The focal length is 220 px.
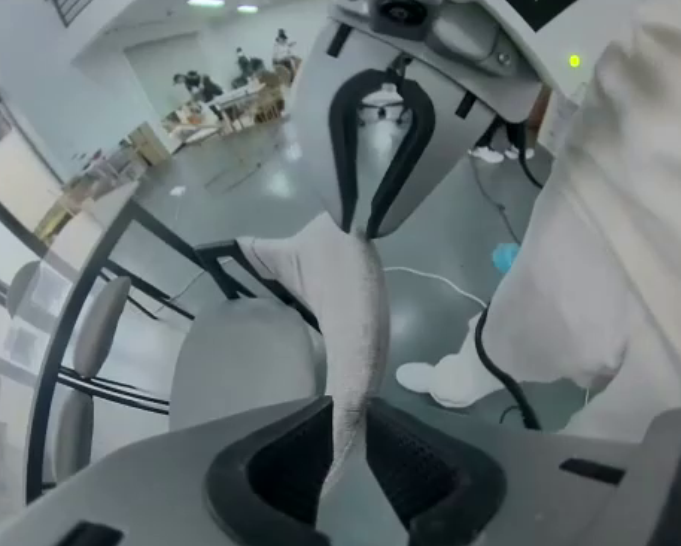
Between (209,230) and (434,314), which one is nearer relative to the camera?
(434,314)

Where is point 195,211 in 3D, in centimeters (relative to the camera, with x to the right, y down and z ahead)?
(-133.0, -58.2, 185.6)

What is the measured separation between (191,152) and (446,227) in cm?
379.1

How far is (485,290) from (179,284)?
1.883 m

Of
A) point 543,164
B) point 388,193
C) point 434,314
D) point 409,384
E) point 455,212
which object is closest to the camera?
point 388,193

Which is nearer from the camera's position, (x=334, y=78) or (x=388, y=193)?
(x=334, y=78)

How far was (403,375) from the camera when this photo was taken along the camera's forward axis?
0.820 m

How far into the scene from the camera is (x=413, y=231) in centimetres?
128.1

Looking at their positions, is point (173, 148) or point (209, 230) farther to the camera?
point (173, 148)

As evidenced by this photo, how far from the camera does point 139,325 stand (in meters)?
1.261

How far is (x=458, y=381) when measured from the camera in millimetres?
642

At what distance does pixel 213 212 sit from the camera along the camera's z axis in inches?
69.73

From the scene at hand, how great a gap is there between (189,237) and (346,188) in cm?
197.2

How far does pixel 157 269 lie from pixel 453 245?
2.125 m

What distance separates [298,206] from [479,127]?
5.370 feet

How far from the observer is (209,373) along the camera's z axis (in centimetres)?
52.1

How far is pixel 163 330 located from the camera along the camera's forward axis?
47.94 inches

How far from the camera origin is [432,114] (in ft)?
0.280

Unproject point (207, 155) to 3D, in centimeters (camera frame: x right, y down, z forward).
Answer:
(-181.9, -162.5, 268.0)

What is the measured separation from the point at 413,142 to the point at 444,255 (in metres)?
1.182

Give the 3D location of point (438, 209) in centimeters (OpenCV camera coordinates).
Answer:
(63.6, -41.9, 136.8)

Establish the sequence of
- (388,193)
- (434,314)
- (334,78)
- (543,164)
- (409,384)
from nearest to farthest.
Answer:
1. (334,78)
2. (388,193)
3. (409,384)
4. (434,314)
5. (543,164)

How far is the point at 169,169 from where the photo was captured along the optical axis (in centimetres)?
278.1
